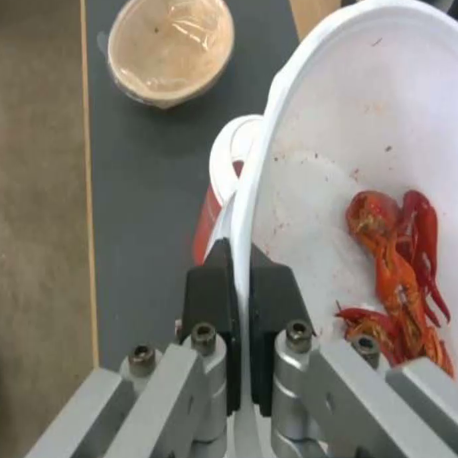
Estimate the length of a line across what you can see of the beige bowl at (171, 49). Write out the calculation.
Real size ≈ 18.3 cm
Edge pixels: (108, 49), (232, 49)
Size in pixels = 232 − 108 = 124 px
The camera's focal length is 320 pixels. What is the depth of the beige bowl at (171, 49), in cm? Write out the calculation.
Depth = focal length × real size / size in pixels = 320 × 18.3 / 124 = 47.2 cm
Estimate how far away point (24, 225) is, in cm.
117.9
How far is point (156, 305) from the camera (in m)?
0.423
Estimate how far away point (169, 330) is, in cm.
41.8
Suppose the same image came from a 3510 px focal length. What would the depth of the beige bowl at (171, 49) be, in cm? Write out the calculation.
Depth = focal length × real size / size in pixels = 3510 × 18.3 / 124 = 518.0 cm
